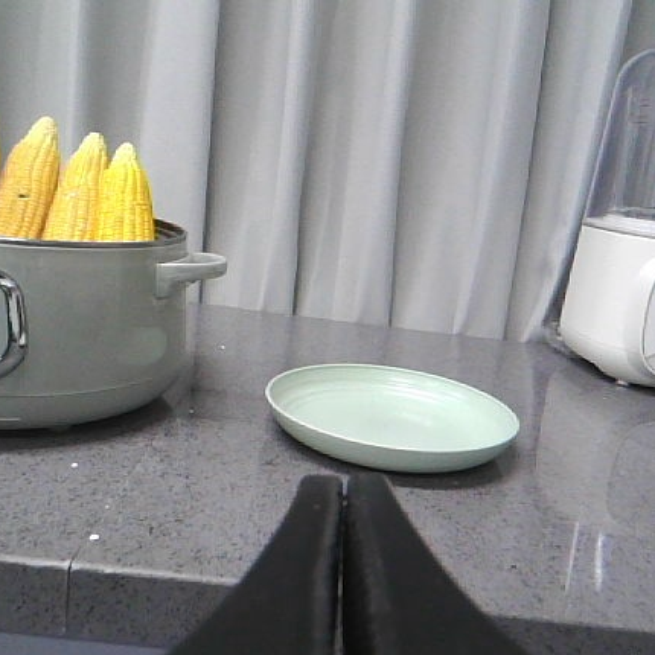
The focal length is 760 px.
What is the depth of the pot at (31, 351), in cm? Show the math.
Real size ≈ 12.0 cm
Opposite edges: (24, 426), (42, 241)
Apparent size = √((42 - 24)² + (426 - 241)²) = 186 px
Depth = focal length × real size / apparent size = 760 × 12.0 / 186 = 49.0 cm
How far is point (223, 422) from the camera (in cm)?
58.4
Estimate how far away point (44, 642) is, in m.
0.392
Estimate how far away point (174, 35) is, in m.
0.912
